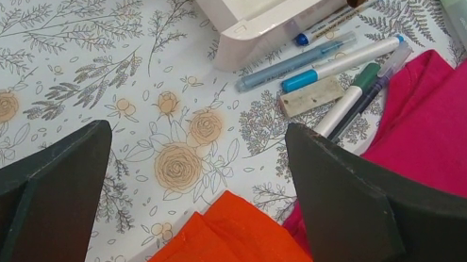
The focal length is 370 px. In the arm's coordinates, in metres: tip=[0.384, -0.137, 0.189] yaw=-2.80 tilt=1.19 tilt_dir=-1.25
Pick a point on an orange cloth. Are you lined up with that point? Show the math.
Orange cloth: pixel (230, 256)
Spot straight below the gripper: (190, 168)
Gap right in the image ≈ 0.028 m
Gap up in the image ≈ -0.064 m
Image right, in the arm's axes = (cos(yaw), sin(yaw)) = (cos(-2.80), sin(-2.80)) = (-0.942, -0.335)
Image up, in the arm's axes = (-sin(yaw), cos(yaw)) = (0.335, -0.942)
Move = gap right * image right + gap up * image up = 0.028 * (-0.942, -0.335) + (-0.064) * (0.335, -0.942) = (-0.048, 0.051) m
Target = tip + move = (0.384, -0.137) + (-0.048, 0.051) = (0.336, -0.086) m
Length of the move = sqrt((-0.048)^2 + 0.051^2) = 0.070 m
Lined up (within 0.02 m)? 0.070 >= 0.02, so no
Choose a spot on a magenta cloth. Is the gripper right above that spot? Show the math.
Magenta cloth: pixel (441, 133)
Spot straight below the gripper: (190, 168)
Gap right in the image ≈ 0.210 m
Gap up in the image ≈ 0.028 m
Image right, in the arm's axes = (cos(yaw), sin(yaw)) = (cos(-2.80), sin(-2.80)) = (-0.942, -0.335)
Image up, in the arm's axes = (-sin(yaw), cos(yaw)) = (0.335, -0.942)
Move = gap right * image right + gap up * image up = 0.210 * (-0.942, -0.335) + 0.028 * (0.335, -0.942) = (-0.188, -0.097) m
Target = tip + move = (0.384, -0.137) + (-0.188, -0.097) = (0.196, -0.234) m
Length of the move = sqrt((-0.188)^2 + (-0.097)^2) = 0.212 m
Lined up (within 0.02 m)? 0.212 >= 0.02, so no
